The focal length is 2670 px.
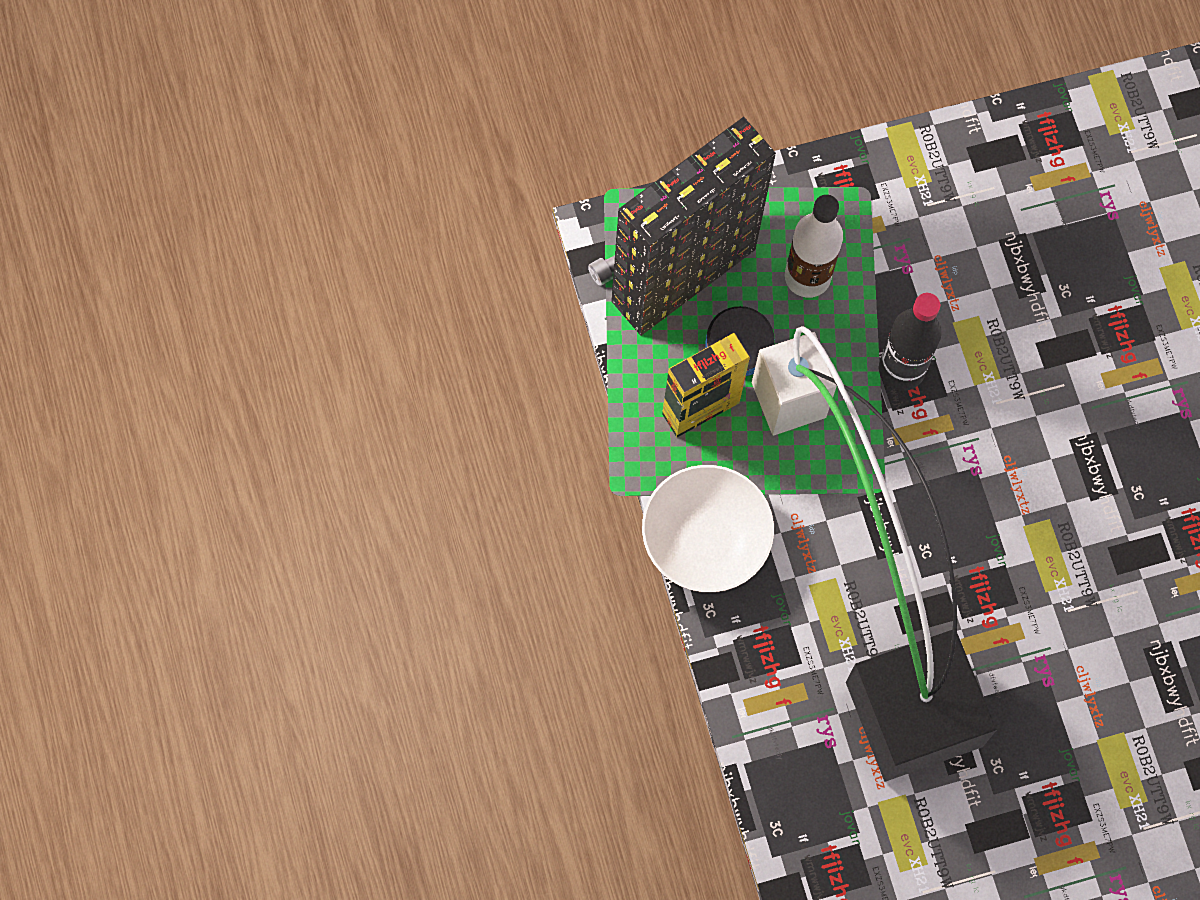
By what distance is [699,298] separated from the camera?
133.99 inches

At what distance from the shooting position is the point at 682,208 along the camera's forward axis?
3105 millimetres

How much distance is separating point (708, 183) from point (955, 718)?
2.267 feet

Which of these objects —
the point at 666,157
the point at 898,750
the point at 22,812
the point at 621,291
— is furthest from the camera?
the point at 666,157

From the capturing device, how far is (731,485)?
10.826 feet

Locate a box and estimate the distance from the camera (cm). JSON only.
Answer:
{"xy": [691, 225], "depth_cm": 313.7}

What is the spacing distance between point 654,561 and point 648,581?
983mm

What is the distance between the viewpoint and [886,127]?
11.422 feet

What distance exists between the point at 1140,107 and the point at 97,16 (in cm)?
186.8

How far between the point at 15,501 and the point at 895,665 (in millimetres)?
1685

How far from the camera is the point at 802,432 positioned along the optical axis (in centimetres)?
335.3

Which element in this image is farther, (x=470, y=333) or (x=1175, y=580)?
(x=470, y=333)

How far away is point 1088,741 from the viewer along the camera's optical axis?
324.5 centimetres

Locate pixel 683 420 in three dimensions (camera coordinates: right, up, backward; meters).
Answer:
(0.103, 0.036, -3.289)

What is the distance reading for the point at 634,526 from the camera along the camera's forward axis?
13.948 feet

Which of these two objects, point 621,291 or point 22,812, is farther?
point 22,812

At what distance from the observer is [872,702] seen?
123.69 inches

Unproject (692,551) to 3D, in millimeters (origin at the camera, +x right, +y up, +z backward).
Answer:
(114, -125, -3301)
